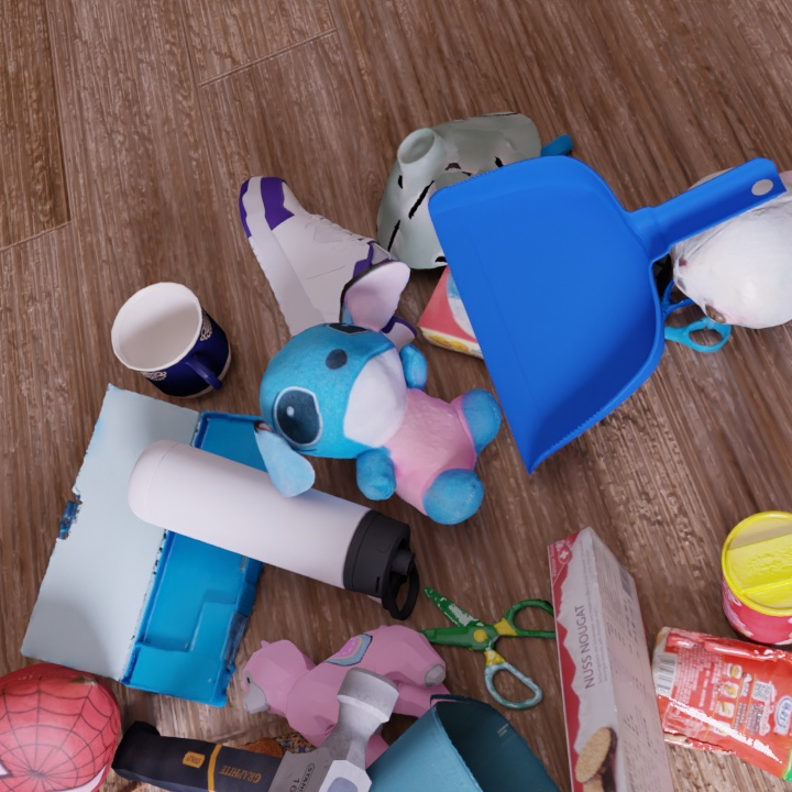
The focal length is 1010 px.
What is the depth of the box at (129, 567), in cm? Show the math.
Opposite edges: (196, 410), (121, 683)
Actual span across the view: about 24.2 cm
Span in pixels = sqrt((196 - 121)^2 + (683 - 410)^2) = 283 px
Distance = focal length * actual span / span in pixels = 1010 * 24.2 / 283 = 86.4 cm
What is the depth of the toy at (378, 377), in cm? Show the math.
Opposite edges: (383, 260), (383, 500)
Actual span across the view: about 18.9 cm
Span in pixels = 500 - 260 = 240 px
Distance = focal length * actual span / span in pixels = 1010 * 18.9 / 240 = 79.5 cm
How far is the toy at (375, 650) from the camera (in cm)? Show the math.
Opposite edges: (243, 700), (446, 672)
Actual span across the view: about 15.4 cm
Span in pixels = sqrt((446 - 243)^2 + (700 - 672)^2) = 205 px
Distance = focal length * actual span / span in pixels = 1010 * 15.4 / 205 = 75.9 cm
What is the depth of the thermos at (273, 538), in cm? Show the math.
Opposite edges: (131, 470), (418, 578)
Actual span across the view: about 24.3 cm
Span in pixels = sqrt((418 - 131)^2 + (578 - 470)^2) = 307 px
Distance = focal length * actual span / span in pixels = 1010 * 24.3 / 307 = 79.9 cm
